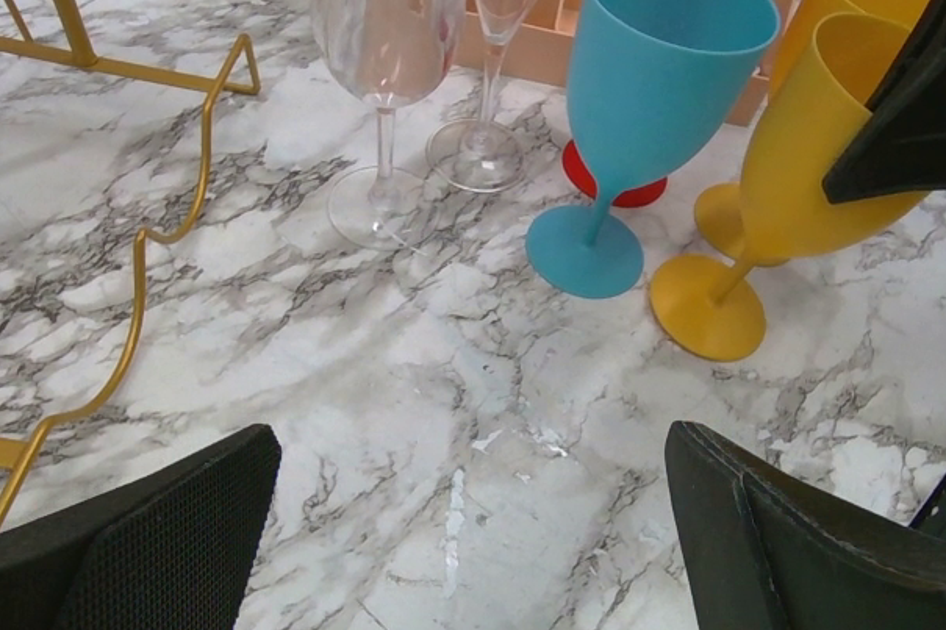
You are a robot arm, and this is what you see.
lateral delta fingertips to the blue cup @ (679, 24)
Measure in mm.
Right by 95 millimeters
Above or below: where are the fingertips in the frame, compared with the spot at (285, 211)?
Below
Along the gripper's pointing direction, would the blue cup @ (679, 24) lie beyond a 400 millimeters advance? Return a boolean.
False
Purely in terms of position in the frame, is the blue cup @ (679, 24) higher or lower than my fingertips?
Higher
